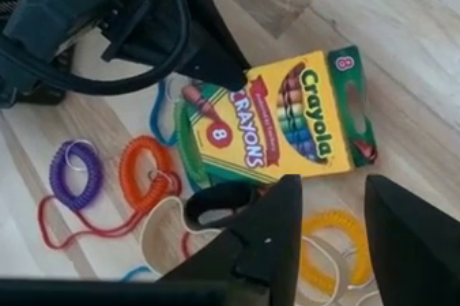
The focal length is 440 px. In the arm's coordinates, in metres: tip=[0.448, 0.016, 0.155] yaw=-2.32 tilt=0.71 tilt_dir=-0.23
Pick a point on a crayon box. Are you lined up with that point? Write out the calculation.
Crayon box: at (278, 128)
Going straight down, the gripper lands at: (421, 210)
Error right in the picture ≈ -0.076 m
Error up in the picture ≈ 0.048 m
Picture right, in the arm's axes = (cos(yaw), sin(yaw)) = (cos(-2.32), sin(-2.32)) = (-0.681, -0.732)
Picture up, in the arm's axes = (-sin(yaw), cos(yaw)) = (0.732, -0.681)
Move = error right × picture right + error up × picture up = -0.076 × (-0.681, -0.732) + 0.048 × (0.732, -0.681) = (0.087, 0.023) m
Goal = tip + move = (0.448, 0.016) + (0.087, 0.023) = (0.535, 0.039) m
Distance to move = √(0.087² + 0.023²) = 0.090 m
Lined up (within 0.02 m)? 0.090 ≥ 0.02, so no
